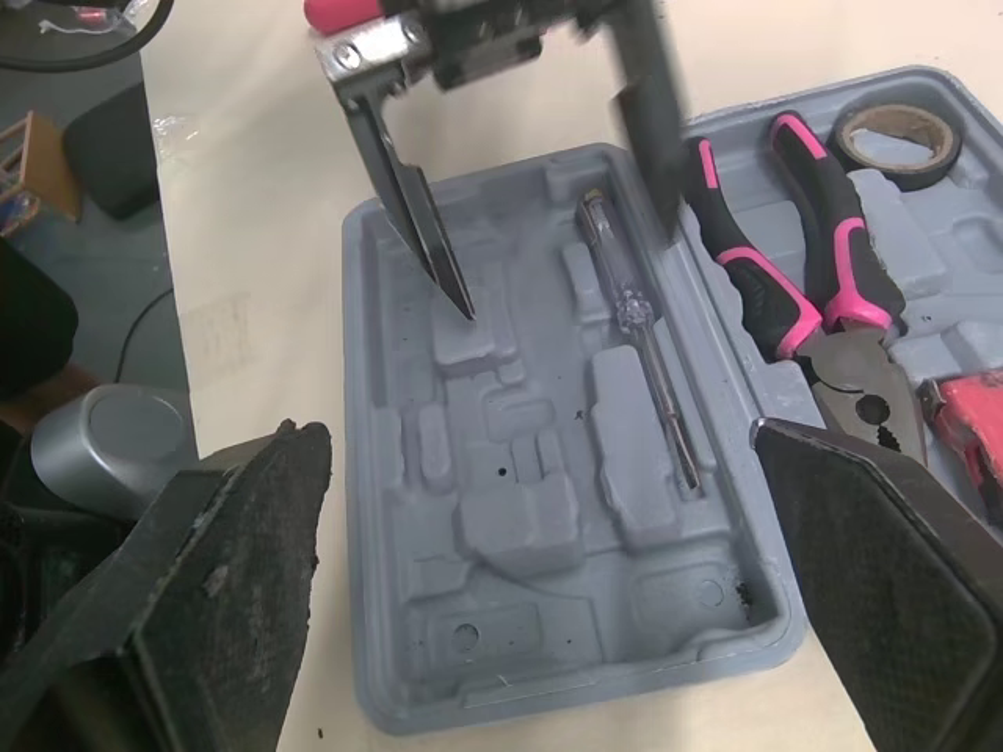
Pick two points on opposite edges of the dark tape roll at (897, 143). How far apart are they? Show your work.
Physical size ≈ 4.5 cm
Endpoints: (837, 121), (952, 164)
Size in pixels = √((952 − 837)² + (164 − 121)²) = 123 px
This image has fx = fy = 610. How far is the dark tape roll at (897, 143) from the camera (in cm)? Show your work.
Depth = focal length × physical size / size in pixels = 610 × 4.5 / 123 = 22.3 cm
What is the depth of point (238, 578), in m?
0.065
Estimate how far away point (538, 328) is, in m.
0.232
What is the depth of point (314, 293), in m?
0.280
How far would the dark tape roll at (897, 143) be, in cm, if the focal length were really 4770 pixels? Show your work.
Depth = focal length × physical size / size in pixels = 4770 × 4.5 / 123 = 174.5 cm
